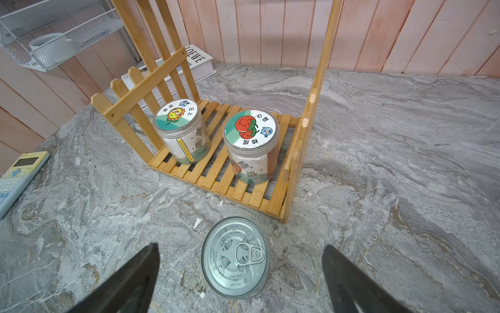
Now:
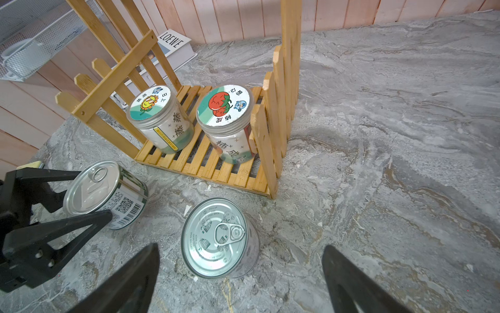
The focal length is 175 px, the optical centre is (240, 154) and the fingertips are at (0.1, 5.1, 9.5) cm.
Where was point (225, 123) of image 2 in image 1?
[252, 147]
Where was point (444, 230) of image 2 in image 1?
[446, 275]
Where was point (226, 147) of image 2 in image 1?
[246, 167]
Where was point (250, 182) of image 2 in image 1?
[264, 204]
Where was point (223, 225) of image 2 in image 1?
[244, 245]
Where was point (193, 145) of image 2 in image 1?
[209, 159]
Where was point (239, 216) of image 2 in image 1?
[260, 239]
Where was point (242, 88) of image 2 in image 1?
[268, 115]
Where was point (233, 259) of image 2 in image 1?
[253, 281]
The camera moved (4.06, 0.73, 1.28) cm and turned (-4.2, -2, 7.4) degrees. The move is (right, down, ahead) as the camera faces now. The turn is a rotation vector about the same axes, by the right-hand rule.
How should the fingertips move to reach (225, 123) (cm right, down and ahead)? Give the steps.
In image 1: (252, 147)
Lens distortion: small
With the camera's turn undone = (252, 147) rotated by (4.2, 2, -7.4) degrees = (256, 132)
Parallax in x = 256 − 225 = 31 px
Pixels from centre = 256 − 240 = 16 px
Depth = (focal length × move right − pixels from centre × move ahead) / parallax = (175 × 4.06 − 16 × 1.28) / 31 = (710.5 − 20.48) / 31 = 690.02 / 31 = 22.3 cm
Right of the camera ≈ -1.8 cm
Down from the camera ≈ -3.6 cm
From the fingertips = (right, down, depth) − fingertips = (-1.8, -3.6, 22.3) − (0.1, 5.1, 9.5) = (-1.9, -8.7, 12.8) cm
Would the fingertips close on that exact spot? no
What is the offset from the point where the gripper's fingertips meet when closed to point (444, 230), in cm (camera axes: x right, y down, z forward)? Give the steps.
In image 1: (446, 275)
Lens distortion: small
With the camera's turn undone = (446, 275) rotated by (4.2, 2, -7.4) degrees = (465, 234)
Parallax in x = 465 − 444 = 21 px
Pixels from centre = 465 − 240 = 225 px
Depth = (focal length × move right − pixels from centre × move ahead) / parallax = (175 × 4.06 − 225 × 1.28) / 21 = (710.5 − 288) / 21 = 422.5 / 21 = 20.1 cm
Right of the camera ≈ 23.6 cm
Down from the camera ≈ 8.1 cm
From the fingertips = (right, down, depth) − fingertips = (23.6, 8.1, 20.1) − (0.1, 5.1, 9.5) = (23.5, 3.0, 10.6) cm
Would the fingertips close on that exact spot? no
